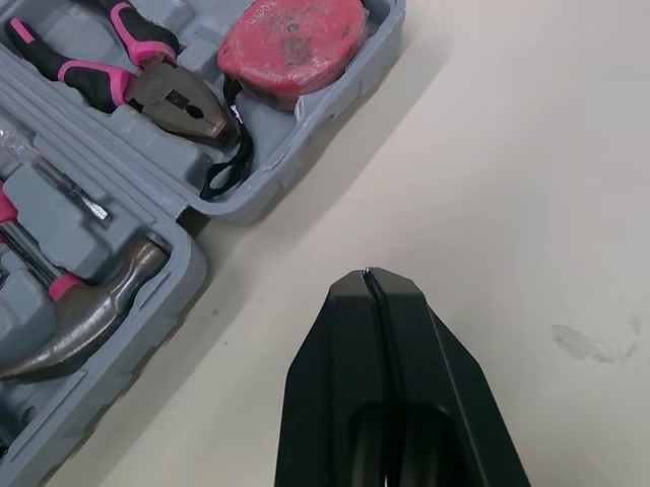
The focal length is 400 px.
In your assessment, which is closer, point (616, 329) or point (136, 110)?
point (616, 329)

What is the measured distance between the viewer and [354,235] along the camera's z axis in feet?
0.491

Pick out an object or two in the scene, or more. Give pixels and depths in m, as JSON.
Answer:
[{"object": "tape measure", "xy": [294, 42], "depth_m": 0.158}, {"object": "hammer", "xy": [90, 304], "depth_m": 0.145}]

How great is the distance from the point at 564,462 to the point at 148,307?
0.456 feet

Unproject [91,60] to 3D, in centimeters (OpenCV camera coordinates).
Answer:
(-11.9, -9.4, 20.1)

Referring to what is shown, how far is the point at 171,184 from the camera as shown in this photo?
154mm

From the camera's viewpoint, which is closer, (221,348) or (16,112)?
(221,348)

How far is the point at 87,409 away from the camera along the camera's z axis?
135 millimetres

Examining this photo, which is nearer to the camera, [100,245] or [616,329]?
[616,329]

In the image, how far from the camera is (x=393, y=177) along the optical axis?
0.155 metres

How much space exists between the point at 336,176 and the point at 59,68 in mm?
150

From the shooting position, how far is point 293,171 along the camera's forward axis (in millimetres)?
153

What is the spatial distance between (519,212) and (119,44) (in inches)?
8.07

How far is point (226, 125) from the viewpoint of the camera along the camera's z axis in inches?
6.28

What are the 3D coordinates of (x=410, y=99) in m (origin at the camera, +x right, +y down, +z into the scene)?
(0.036, -0.061, 0.165)

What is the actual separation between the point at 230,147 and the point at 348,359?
0.403 feet

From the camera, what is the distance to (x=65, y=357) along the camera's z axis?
0.139m

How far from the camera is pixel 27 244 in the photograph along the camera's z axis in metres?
0.163
